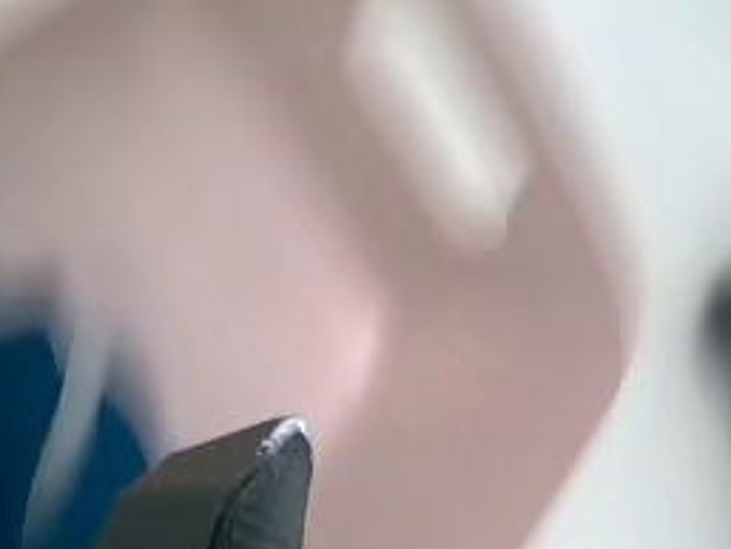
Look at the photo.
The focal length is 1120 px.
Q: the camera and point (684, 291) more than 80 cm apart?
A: No.
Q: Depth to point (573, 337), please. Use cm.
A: About 30.4 cm.
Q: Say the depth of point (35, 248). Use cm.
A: About 27.5 cm.
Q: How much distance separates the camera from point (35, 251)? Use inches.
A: About 10.8 in.
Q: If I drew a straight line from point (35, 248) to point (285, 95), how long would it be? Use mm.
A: About 87 mm.
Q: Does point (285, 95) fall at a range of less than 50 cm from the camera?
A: Yes.
